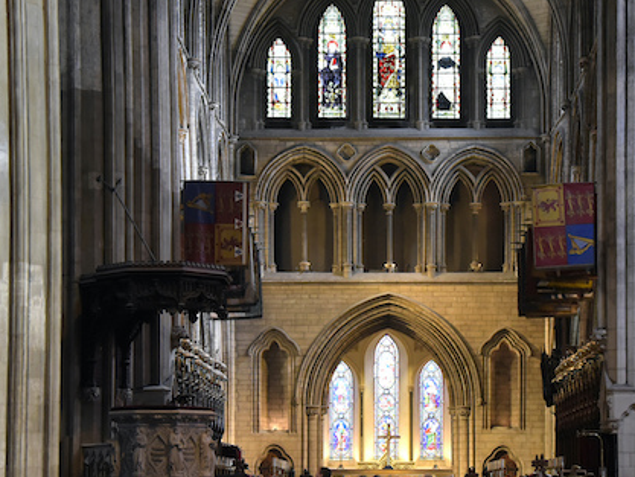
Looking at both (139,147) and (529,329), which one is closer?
(139,147)

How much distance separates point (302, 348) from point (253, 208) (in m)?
3.59

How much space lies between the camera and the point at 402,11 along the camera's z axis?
37.5 m

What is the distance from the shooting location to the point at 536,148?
120ft

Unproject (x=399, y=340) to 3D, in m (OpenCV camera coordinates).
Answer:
(2.06, 2.55, 37.64)

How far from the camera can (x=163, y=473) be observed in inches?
697

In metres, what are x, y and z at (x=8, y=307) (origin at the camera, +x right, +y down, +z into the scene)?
(-2.66, 0.59, 13.16)

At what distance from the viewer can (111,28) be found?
22124 mm

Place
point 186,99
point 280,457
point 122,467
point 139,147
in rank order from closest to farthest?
point 122,467, point 139,147, point 186,99, point 280,457

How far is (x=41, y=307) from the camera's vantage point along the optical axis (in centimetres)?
1375

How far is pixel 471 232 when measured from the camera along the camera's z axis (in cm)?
3702

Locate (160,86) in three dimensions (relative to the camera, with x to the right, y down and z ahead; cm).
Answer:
(-247, -240, 2380)

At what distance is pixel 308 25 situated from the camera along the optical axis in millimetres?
37282

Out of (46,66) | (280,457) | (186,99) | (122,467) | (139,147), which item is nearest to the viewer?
(46,66)

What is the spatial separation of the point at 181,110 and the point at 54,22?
15.3 meters

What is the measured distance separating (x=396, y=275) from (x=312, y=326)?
7.82 ft

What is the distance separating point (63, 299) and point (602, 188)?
9.38 m

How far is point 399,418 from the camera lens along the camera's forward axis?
3722cm

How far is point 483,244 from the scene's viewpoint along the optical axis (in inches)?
1451

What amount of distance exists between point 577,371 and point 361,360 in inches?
426

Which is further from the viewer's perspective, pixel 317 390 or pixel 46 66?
pixel 317 390

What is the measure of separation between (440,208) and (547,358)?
584cm

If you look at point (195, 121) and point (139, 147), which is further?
point (195, 121)
